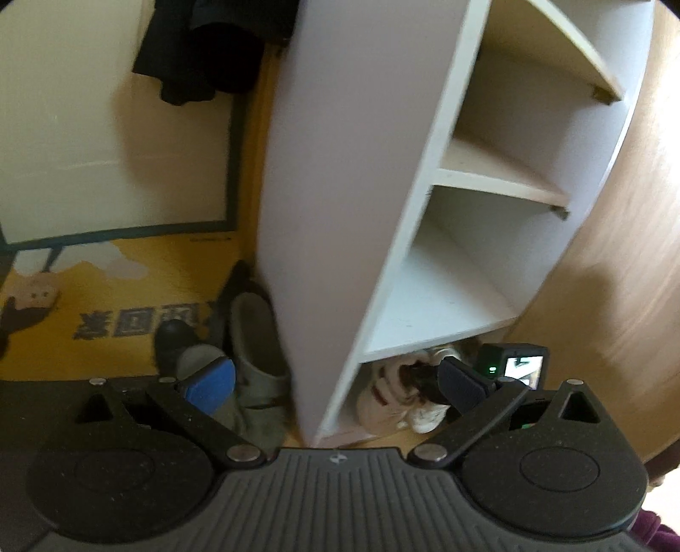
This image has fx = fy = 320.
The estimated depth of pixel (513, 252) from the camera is 40 centimeters.
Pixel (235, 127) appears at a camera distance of 72 centimeters.
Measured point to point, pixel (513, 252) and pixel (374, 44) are 33 centimeters apart.
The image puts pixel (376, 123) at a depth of 21 centimeters.
